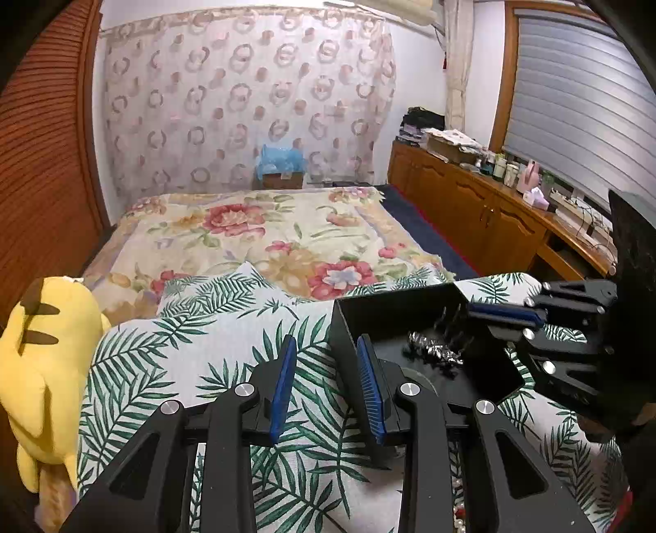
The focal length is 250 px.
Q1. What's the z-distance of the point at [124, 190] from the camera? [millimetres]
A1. From the lens, the point at [124, 190] is about 1439mm away.

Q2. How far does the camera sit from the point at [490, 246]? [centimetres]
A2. From the viewpoint of this photo, the point at [490, 246] is 126.7cm away.

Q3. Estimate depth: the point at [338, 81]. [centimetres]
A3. Seen from the camera, the point at [338, 81] lies at a depth of 150.0cm.

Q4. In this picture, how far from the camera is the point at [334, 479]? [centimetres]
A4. From where the picture was taken, the point at [334, 479] is about 13.9cm away.

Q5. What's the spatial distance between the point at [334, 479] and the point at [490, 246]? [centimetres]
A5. The estimated distance from the point at [490, 246] to the point at [334, 479] is 151.9cm.

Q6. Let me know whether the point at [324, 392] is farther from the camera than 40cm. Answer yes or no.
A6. no

